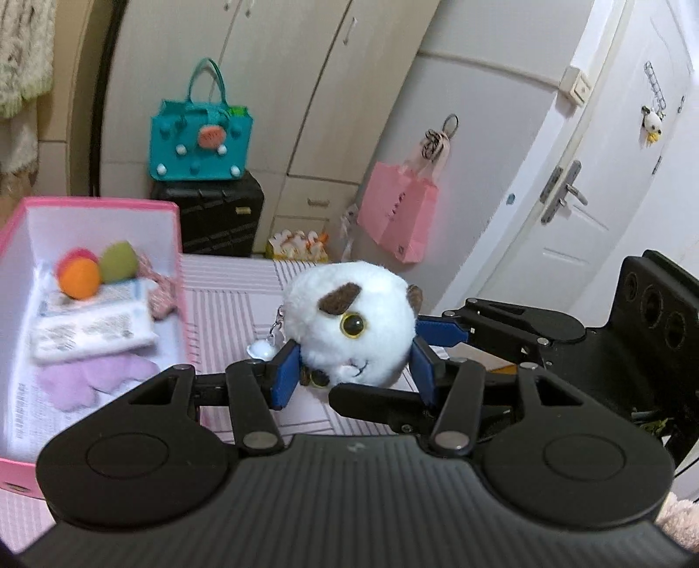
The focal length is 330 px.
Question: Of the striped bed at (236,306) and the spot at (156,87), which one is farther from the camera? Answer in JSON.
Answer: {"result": "spot at (156,87)"}

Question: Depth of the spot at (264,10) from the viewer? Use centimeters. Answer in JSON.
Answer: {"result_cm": 74.7}

